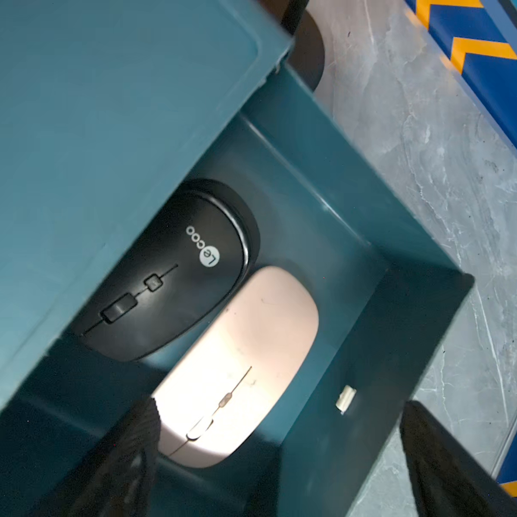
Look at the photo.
[request] To center the black mouse seen at column 183, row 268 on the gripper's axis, what sideways and vertical motion is required? I need it in cm.
[reply] Left: 5.3 cm and up: 2.1 cm
[request] If the gripper moves 7.3 cm in the direction it points, is it still short of the black mouse seen at column 183, row 268, or not? Yes or no?
[reply] No
[request] State whether the pale pinkish-cream oval computer mouse seen at column 235, row 372 appears left or right of the gripper.
[reply] Left
